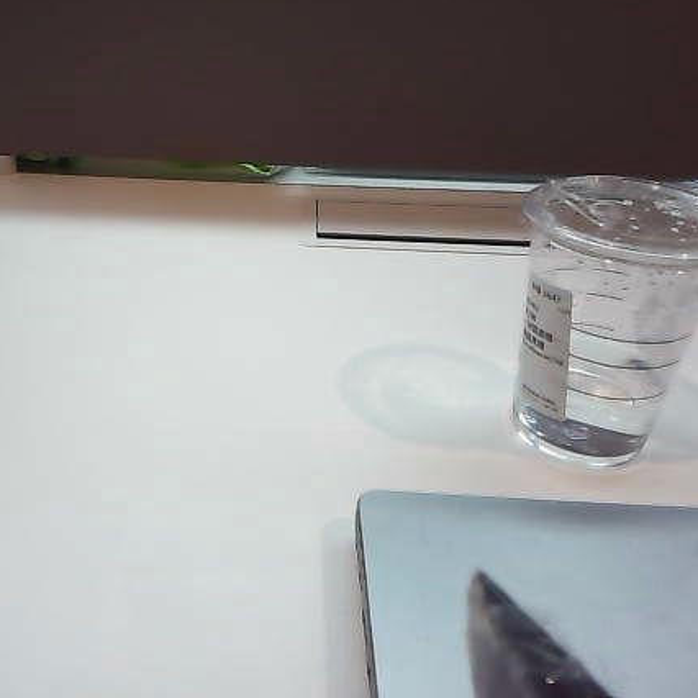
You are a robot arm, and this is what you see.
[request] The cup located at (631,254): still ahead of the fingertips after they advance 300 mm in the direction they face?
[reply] No
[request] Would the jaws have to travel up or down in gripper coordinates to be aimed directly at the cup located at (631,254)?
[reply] down
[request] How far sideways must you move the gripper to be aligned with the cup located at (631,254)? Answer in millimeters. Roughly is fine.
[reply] 164 to the right
